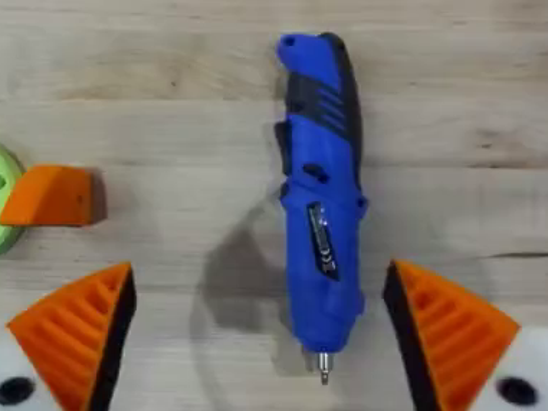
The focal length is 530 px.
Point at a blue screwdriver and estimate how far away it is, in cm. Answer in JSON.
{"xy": [321, 187], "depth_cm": 32.3}
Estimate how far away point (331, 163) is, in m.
0.324
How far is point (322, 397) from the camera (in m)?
0.371
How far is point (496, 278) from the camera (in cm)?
35.8
